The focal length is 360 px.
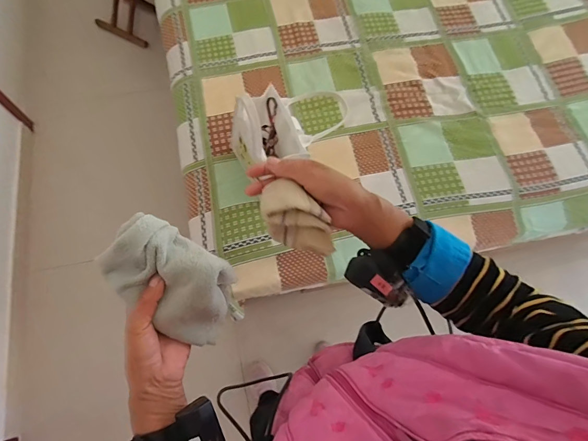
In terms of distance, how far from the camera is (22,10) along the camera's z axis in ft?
5.02

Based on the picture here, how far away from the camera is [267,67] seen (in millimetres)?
1167

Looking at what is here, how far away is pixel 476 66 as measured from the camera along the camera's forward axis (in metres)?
1.27

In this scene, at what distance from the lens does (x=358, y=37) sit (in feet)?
4.03

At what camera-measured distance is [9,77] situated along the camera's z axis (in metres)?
1.51

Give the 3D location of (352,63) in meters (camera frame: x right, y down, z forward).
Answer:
(0.187, -0.510, 1.192)

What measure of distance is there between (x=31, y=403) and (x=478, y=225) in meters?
1.60

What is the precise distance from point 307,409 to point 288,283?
670mm

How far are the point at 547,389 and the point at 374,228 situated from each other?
20.9 centimetres

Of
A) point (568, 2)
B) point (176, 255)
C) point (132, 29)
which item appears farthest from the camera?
point (132, 29)

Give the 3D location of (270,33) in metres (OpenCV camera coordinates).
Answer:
(-0.083, -0.628, 1.204)

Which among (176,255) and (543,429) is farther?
(176,255)

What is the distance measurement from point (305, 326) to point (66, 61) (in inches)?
68.08

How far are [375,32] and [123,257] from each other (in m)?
1.21

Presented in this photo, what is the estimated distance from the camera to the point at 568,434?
0.637 feet

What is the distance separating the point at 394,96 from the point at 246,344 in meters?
1.35

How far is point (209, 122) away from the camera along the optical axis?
42.29 inches

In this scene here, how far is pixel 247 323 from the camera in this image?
6.105ft

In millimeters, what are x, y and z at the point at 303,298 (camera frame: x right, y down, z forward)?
(41, 394, 1823)

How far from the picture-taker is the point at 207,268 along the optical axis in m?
0.35

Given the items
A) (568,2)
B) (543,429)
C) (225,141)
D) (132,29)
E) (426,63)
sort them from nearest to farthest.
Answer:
(543,429) < (225,141) < (426,63) < (568,2) < (132,29)

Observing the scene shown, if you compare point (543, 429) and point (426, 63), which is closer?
point (543, 429)

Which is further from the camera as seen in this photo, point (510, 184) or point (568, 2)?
point (568, 2)
